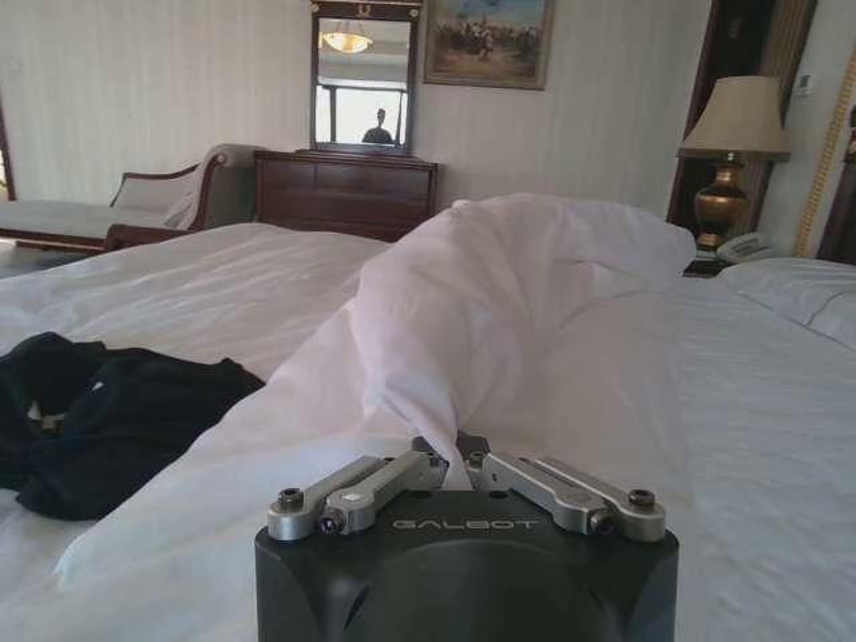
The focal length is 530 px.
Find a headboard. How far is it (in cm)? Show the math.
Location: (361, 194)
Edges: (257, 188), (433, 201)
Size in pixels = √((433 - 257)² + (201 - 188)²) = 176 px
True size ≈ 110.0 cm
Distance = focal length · true size / size in pixels = 530 · 110.0 / 176 = 331.2 cm
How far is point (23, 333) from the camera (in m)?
0.750
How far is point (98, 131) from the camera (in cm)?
370.7
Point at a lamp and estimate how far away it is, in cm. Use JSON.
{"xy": [738, 126], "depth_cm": 206.4}
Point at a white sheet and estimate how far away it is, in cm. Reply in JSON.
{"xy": [48, 217], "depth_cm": 329.2}
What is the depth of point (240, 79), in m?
3.508
